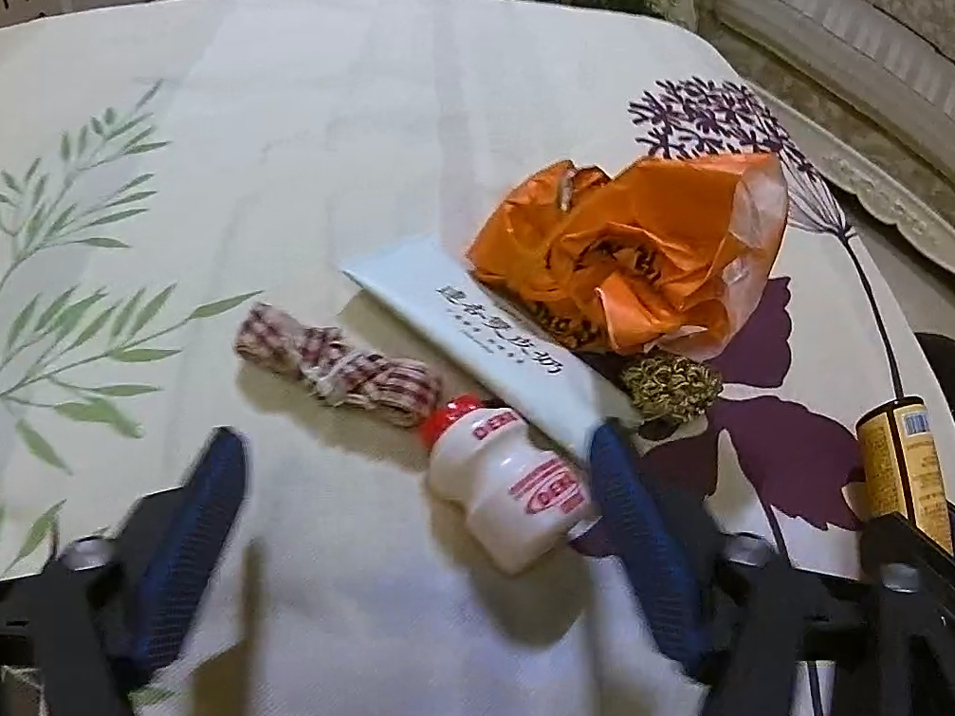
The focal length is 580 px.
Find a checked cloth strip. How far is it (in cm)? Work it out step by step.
Location: (331, 361)
Edges: (324, 402), (349, 340)
Apparent size = √((349 - 324)² + (402 - 340)²) = 67 px
Actual size ≈ 1.7 cm
Distance from the camera = focal length · actual size / apparent size = 580 · 1.7 / 67 = 14.7 cm
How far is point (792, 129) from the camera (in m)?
1.233
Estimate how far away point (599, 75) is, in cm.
27.4
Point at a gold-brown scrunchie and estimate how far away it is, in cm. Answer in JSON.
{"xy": [672, 386], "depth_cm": 13.8}
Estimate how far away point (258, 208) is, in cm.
19.6
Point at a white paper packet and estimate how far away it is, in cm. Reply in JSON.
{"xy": [486, 333], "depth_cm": 15.0}
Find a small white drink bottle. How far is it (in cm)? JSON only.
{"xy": [502, 487], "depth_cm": 11.3}
